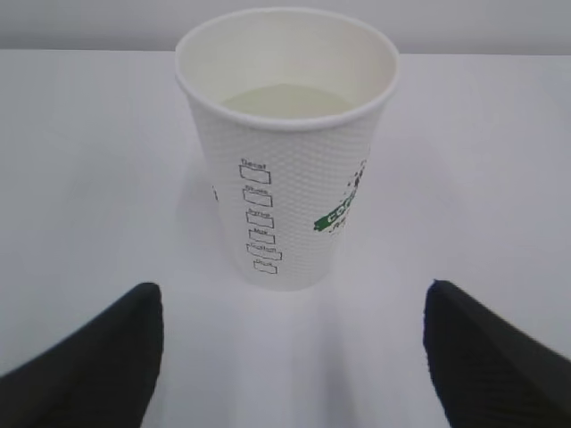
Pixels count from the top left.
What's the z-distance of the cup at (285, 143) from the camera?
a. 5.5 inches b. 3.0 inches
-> a
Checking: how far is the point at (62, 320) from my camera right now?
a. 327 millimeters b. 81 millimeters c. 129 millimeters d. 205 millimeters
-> d
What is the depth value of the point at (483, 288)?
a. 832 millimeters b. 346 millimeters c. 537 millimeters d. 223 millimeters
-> d
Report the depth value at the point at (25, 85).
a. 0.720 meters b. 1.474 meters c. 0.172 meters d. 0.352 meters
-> d
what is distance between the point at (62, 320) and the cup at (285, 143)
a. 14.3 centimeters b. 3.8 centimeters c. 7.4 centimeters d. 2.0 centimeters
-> a
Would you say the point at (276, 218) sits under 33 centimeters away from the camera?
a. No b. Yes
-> b
